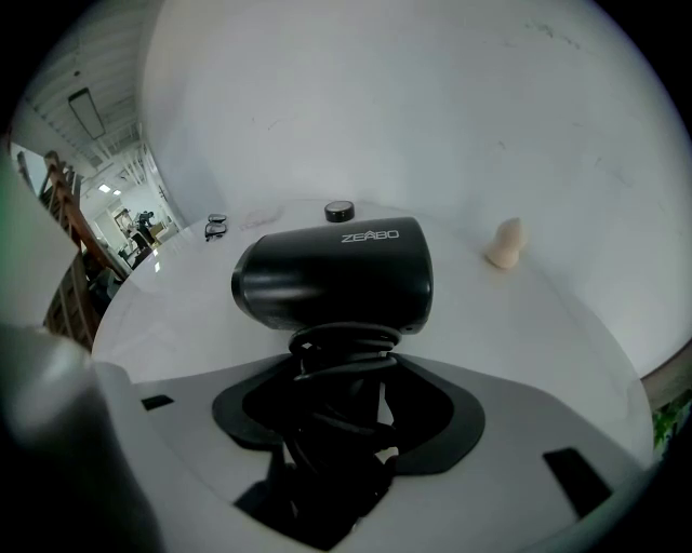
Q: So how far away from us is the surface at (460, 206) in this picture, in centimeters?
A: 22.1 centimeters.
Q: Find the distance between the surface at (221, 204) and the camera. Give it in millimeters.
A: 641 millimeters.
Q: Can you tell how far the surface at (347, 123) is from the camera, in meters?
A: 0.215 meters.
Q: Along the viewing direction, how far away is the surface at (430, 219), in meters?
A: 0.264 meters.
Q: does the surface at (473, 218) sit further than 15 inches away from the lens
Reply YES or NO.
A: NO.
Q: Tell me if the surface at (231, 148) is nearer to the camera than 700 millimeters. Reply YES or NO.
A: YES.
